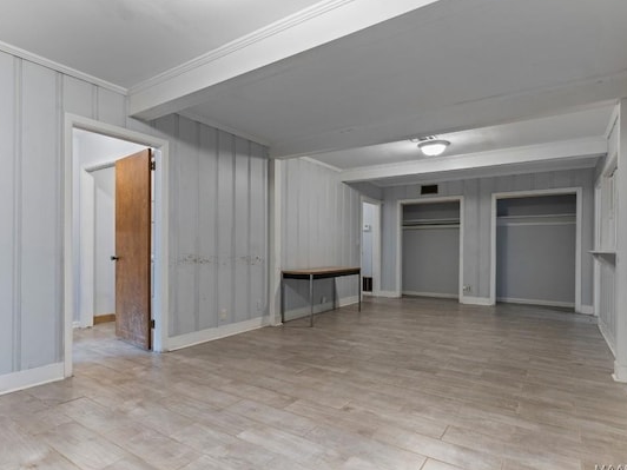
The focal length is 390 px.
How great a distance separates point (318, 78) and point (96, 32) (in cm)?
164

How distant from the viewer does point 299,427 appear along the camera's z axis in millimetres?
2249

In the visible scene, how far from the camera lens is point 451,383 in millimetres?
3034

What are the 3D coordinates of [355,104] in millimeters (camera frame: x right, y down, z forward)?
(399, -1271, 3765)

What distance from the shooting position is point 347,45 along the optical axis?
7.57ft

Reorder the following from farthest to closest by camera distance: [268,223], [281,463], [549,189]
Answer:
[549,189] → [268,223] → [281,463]

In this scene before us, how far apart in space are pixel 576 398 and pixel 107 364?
12.1ft

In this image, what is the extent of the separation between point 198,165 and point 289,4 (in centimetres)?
228

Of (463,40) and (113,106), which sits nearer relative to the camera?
(463,40)

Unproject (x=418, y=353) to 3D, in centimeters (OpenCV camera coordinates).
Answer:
(103, 117, 386)

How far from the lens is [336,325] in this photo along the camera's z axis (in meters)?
5.22

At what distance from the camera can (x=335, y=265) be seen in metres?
6.81

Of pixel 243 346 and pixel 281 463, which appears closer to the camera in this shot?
pixel 281 463

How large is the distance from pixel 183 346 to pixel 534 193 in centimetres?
630

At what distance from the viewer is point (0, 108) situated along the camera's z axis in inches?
103

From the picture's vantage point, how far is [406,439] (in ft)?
6.99

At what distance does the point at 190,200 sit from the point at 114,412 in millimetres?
2241

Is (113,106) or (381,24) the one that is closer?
(381,24)

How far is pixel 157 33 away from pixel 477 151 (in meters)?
4.70

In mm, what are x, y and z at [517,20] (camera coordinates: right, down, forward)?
(1243, -1310, 2419)

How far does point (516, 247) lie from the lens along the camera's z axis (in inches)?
303

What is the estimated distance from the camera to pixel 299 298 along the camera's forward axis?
226 inches

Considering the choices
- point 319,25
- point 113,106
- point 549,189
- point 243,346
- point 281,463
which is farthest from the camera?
point 549,189
